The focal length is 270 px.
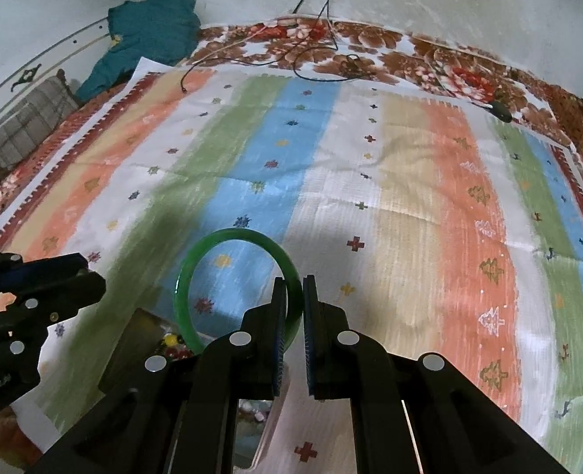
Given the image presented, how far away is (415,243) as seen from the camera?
0.310m

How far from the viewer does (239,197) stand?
0.365m

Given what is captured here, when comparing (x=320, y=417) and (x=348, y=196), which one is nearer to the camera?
(x=320, y=417)

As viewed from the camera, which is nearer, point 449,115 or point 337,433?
point 337,433

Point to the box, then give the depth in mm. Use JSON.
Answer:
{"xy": [135, 344], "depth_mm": 203}

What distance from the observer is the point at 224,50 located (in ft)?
2.323

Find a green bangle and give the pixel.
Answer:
[182,300]

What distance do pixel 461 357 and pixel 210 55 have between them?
95.5cm

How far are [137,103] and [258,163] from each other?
455 mm

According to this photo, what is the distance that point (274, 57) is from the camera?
26.01 inches

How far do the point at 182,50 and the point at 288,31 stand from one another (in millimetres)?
365

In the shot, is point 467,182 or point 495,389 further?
point 467,182

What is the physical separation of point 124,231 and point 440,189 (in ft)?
1.513

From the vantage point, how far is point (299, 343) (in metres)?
0.254

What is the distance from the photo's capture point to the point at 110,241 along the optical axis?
32.2cm

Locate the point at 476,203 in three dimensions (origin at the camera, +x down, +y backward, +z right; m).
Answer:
(-0.048, -0.345, 0.281)

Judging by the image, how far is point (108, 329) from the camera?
0.816ft

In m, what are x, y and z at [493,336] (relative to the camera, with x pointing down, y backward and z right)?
(0.120, -0.236, 0.232)

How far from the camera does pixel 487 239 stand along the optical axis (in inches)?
12.14
